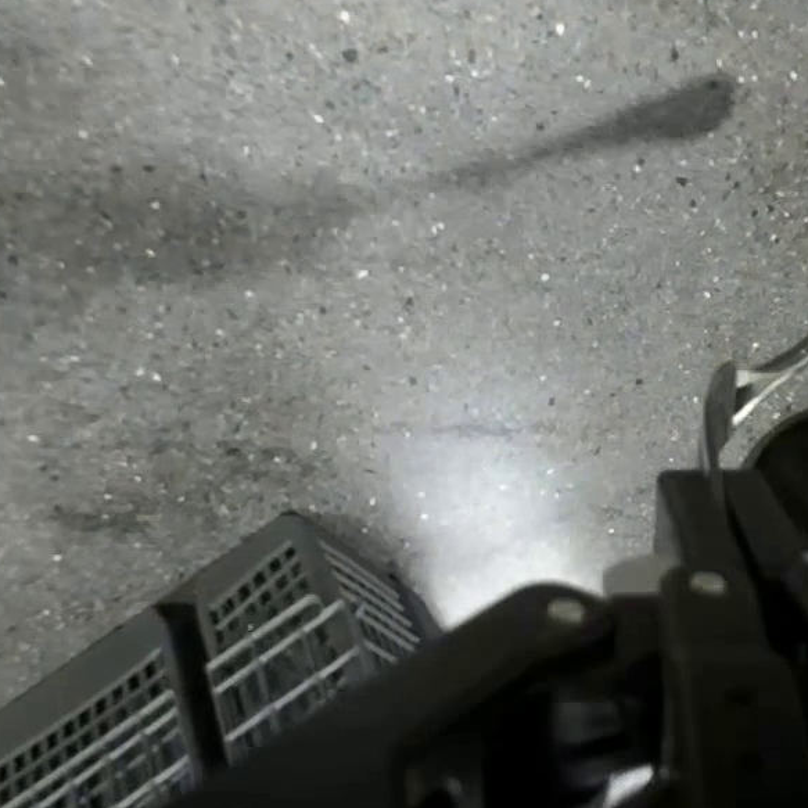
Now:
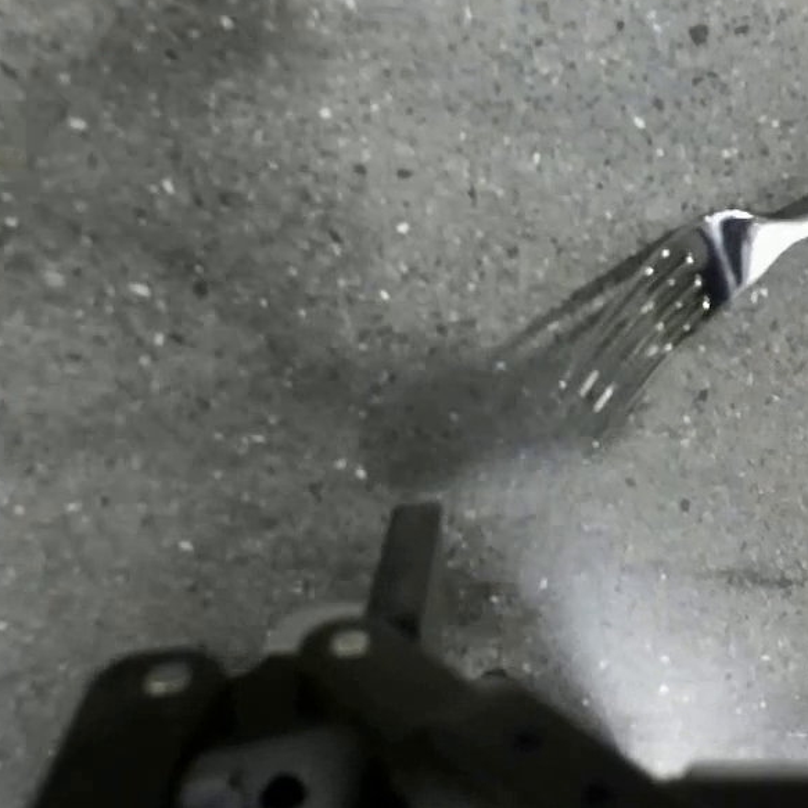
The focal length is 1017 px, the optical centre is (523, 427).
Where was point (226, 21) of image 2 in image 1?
[0, 81]
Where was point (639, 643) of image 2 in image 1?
[398, 484]
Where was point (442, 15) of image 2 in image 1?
[156, 62]
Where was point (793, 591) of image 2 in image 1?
[513, 436]
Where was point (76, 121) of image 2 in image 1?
out of view
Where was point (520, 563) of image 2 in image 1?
[292, 432]
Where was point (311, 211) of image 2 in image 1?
[84, 200]
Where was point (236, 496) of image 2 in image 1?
[64, 400]
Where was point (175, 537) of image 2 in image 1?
[23, 432]
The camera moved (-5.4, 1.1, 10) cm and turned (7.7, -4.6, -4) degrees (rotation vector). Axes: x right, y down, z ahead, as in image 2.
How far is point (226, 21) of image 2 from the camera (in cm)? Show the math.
In image 1: (0, 81)
Lens distortion: small
With the camera's turn undone = (0, 81) rotated by (-7.7, 4.6, 4) degrees = (135, 207)
Shift in y = 207 - 21 = 186 px
Pixels from centre = 207 - 427 = -220 px
Depth = (focal length · move down - pixels from centre · move ahead) / shift = (1017 · 1.1 - (-220) · 10) / 186 = (1118.7 - (-2200)) / 186 = 3318.7 / 186 = 17.8 cm
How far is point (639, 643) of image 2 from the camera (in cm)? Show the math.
In image 1: (398, 484)
Lens distortion: small
With the camera's turn undone = (398, 484) rotated by (-7.7, 4.6, 4) degrees = (470, 616)
Shift in x = 470 - 639 = -169 px
Pixels from centre = 470 - 523 = -53 px
Depth = (focal length · move right - pixels from centre · move ahead) / shift = (1017 · (-5.4) - (-53) · 10) / (-169) = (-5491.8 - (-530)) / (-169) = -4961.8 / (-169) = 29.4 cm
